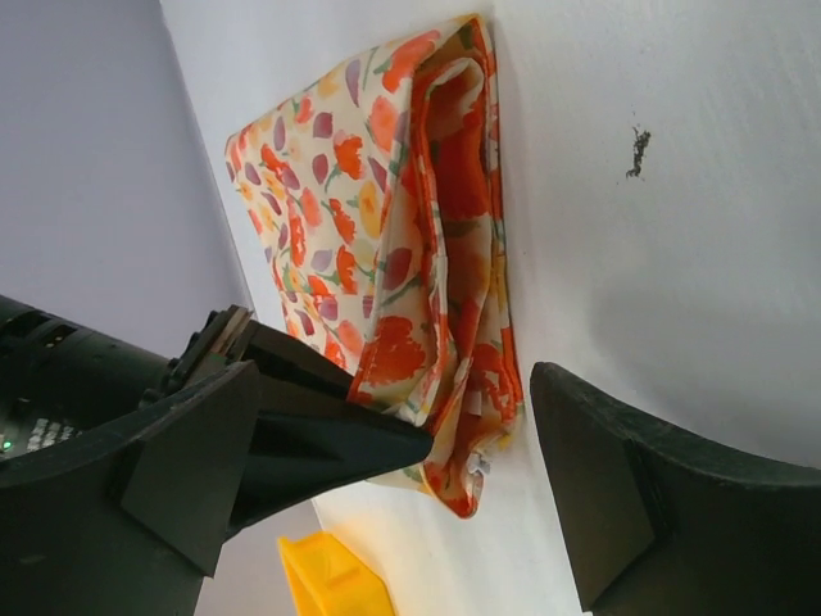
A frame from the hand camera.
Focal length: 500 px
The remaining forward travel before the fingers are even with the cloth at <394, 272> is 0.04m.
